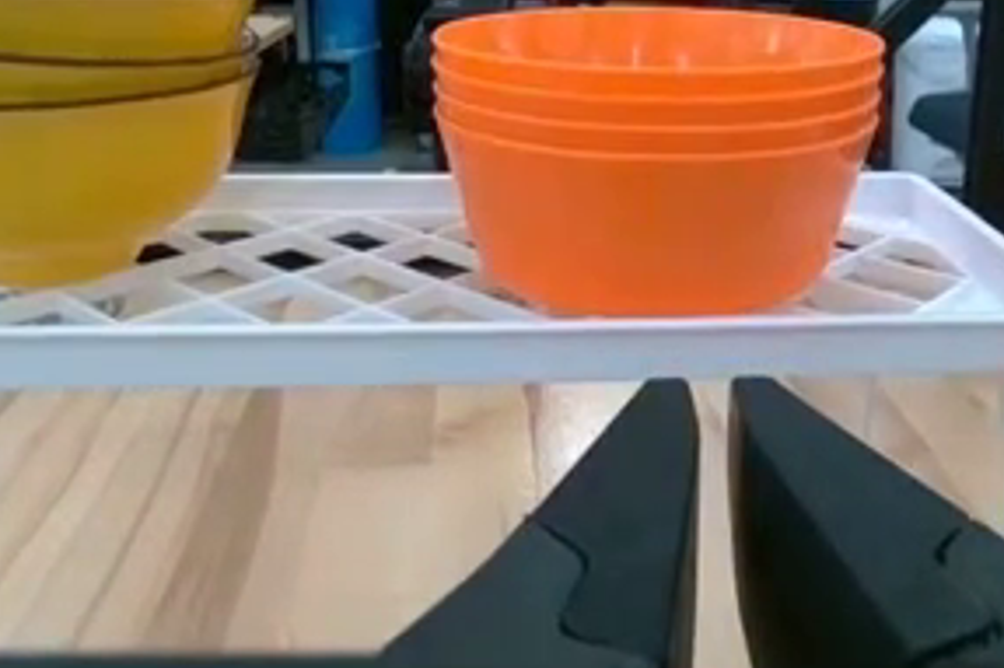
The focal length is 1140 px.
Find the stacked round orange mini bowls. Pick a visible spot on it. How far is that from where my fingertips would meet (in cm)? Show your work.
Where the fingertips would meet: pixel (719, 440), depth ≈ 11.0 cm
Stacked round orange mini bowls: pixel (659, 145), depth ≈ 25.0 cm
Ahead = object depth - fingertip depth = 25.0 - 11.0 = 14.0 cm
Right of the fingertips ≈ 0.0 cm
Down from the fingertips ≈ -4.0 cm
Distance = sqrt(ahead^2 + right^2 + down^2) = sqrt(14.0^2 + 0.0^2 + (-4.0)^2) = 14.6 cm
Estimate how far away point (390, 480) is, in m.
0.491
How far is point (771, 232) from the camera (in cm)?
26.8
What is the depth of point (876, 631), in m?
0.065
